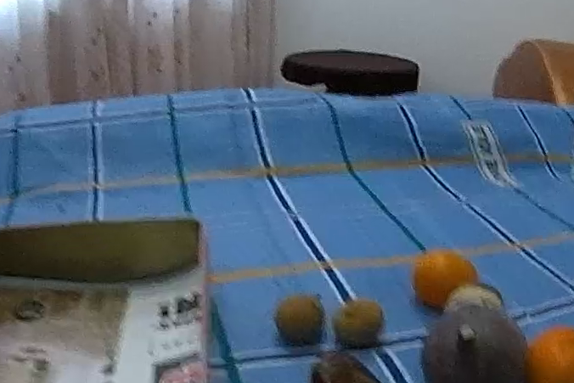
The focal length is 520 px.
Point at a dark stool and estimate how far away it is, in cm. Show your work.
Location: (346, 71)
Edges: (281, 66), (418, 79)
Size in the image = sqrt((418 - 281)**2 + (79 - 66)**2) = 138 px
Real size ~ 58.7 cm
Depth = focal length * real size / size in the image = 520 * 58.7 / 138 = 221.2 cm
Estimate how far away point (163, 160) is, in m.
0.458
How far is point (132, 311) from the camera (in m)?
0.289
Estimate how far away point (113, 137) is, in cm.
45.7
